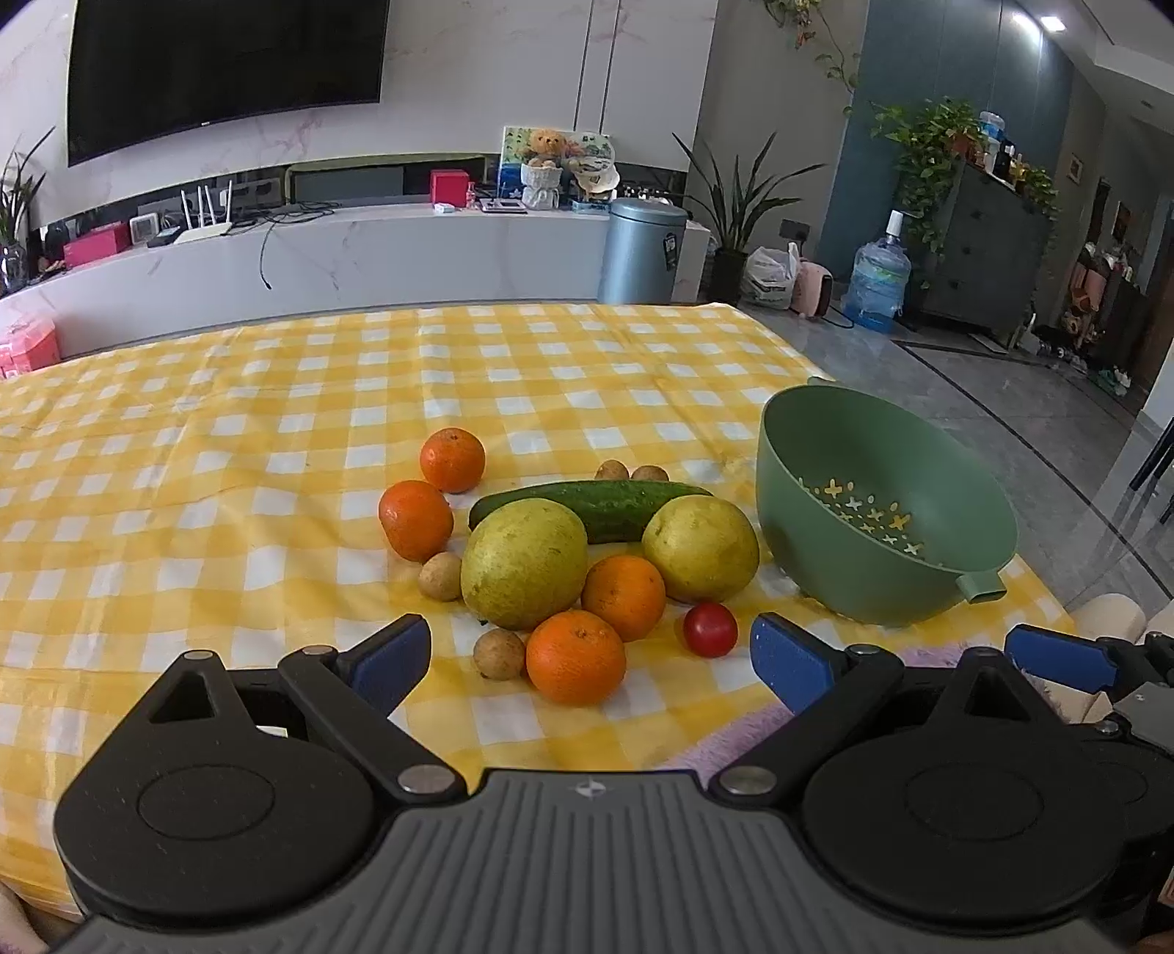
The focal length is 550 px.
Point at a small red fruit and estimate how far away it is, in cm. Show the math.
Position in the image: (711, 627)
Endpoints: (710, 602), (710, 657)
Span in pixels = 657 - 602 = 55 px
Physical span ≈ 2.9 cm
Depth = focal length · physical span / span in pixels = 550 · 2.9 / 55 = 29.0 cm
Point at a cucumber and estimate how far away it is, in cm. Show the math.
Position in the image: (613, 511)
Endpoints: (590, 480), (590, 542)
Span in pixels = 542 - 480 = 62 px
Physical span ≈ 3.7 cm
Depth = focal length · physical span / span in pixels = 550 · 3.7 / 62 = 32.8 cm
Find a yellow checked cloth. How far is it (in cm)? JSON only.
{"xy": [189, 492], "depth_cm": 31.5}
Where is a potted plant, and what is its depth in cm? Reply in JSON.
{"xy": [735, 210], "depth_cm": 185.2}
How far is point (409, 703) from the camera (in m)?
0.234
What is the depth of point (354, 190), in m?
1.570
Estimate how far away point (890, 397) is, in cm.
162.3
